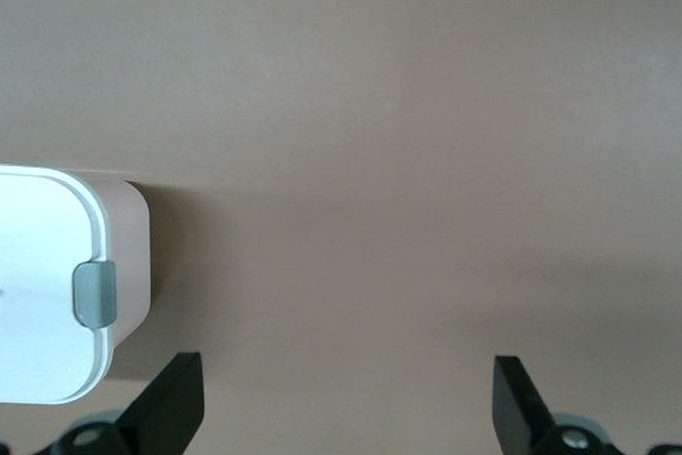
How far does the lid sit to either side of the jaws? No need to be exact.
Left 31 cm
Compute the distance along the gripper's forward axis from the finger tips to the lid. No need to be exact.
30 cm
